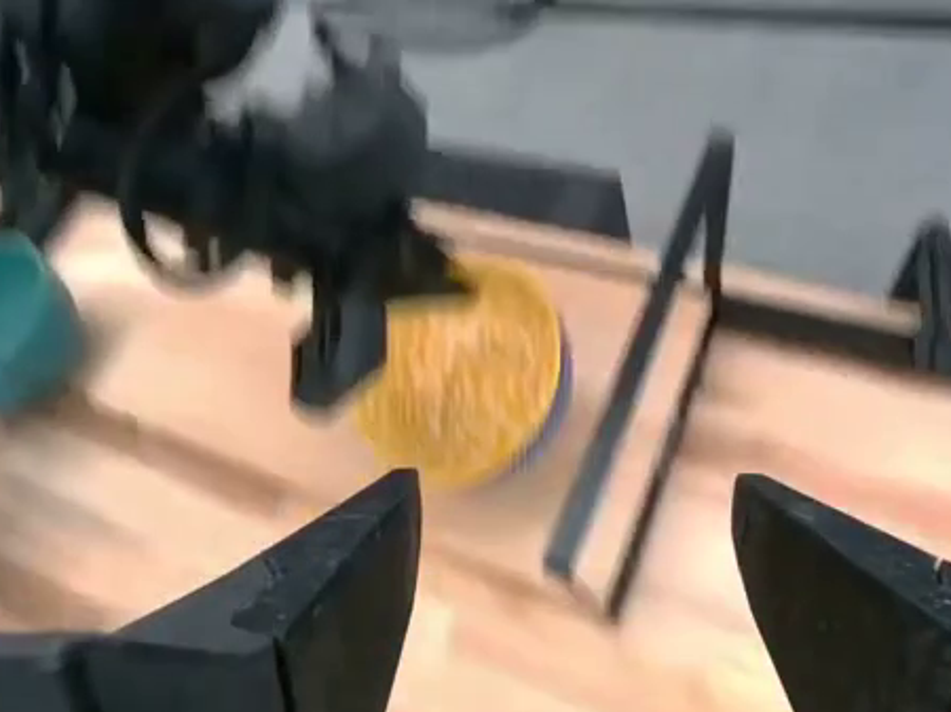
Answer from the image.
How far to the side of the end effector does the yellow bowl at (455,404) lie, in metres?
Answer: Approximately 0.041 meters left.
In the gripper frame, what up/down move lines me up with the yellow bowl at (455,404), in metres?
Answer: Go 0.084 meters down.
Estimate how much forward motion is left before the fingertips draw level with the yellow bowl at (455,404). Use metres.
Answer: 0.244 meters along the approach axis.
